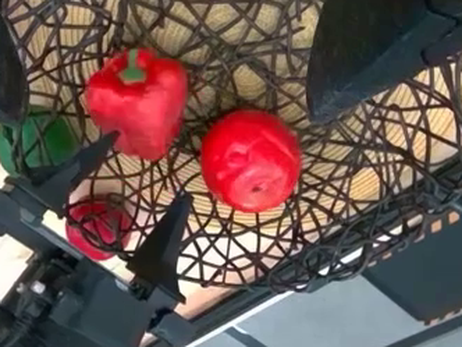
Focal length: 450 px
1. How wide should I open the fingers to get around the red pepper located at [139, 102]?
7.3 cm
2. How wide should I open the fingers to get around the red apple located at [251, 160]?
7.7 cm
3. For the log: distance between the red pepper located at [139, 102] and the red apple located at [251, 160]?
9.1 cm
